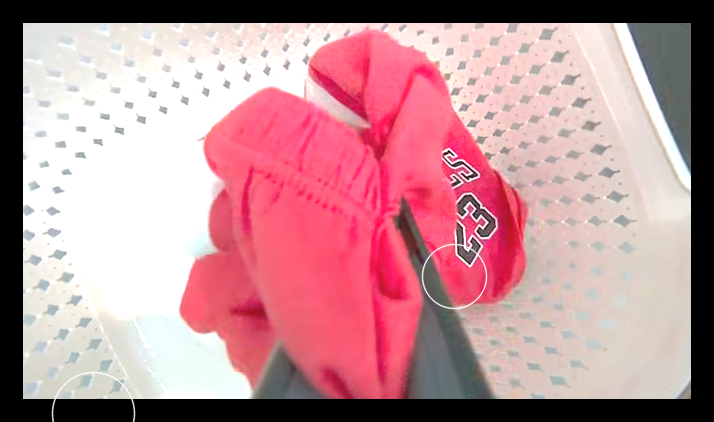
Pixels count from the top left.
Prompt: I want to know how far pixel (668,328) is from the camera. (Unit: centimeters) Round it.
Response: 18

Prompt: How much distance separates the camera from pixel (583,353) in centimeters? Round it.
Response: 20

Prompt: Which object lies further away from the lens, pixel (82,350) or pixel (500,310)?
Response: pixel (500,310)

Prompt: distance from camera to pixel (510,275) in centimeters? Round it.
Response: 24

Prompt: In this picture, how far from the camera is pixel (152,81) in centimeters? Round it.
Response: 17

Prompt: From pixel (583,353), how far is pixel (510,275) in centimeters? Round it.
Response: 5

